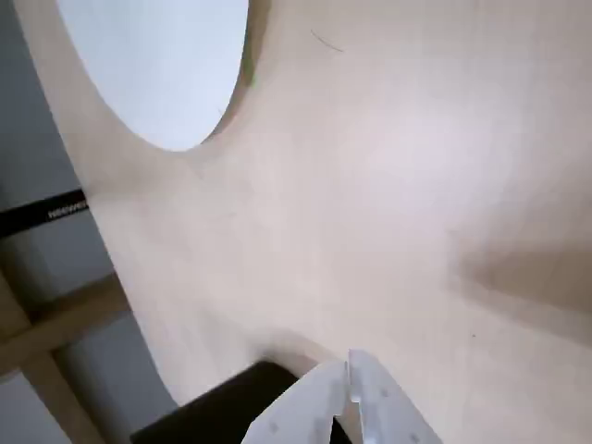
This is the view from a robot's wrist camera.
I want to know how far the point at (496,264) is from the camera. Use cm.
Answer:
~8.7 cm
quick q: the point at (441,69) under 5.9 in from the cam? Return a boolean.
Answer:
True
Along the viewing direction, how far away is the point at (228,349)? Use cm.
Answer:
~23.6 cm
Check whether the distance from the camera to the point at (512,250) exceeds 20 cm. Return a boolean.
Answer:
False
